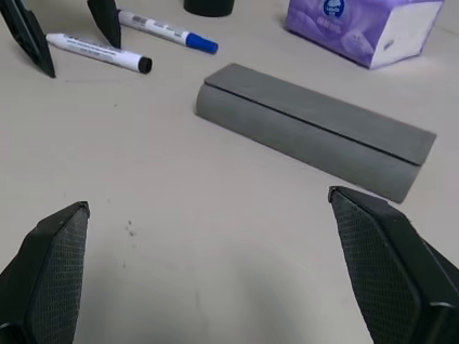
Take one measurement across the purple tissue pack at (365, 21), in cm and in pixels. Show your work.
Real size ≈ 14.4 cm
Edge pixels: (291, 3), (427, 36)
Apparent size = √((427 − 291)² + (36 − 3)²) = 140 px
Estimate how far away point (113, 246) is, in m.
0.213
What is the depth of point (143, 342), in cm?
17.1
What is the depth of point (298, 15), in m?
0.461
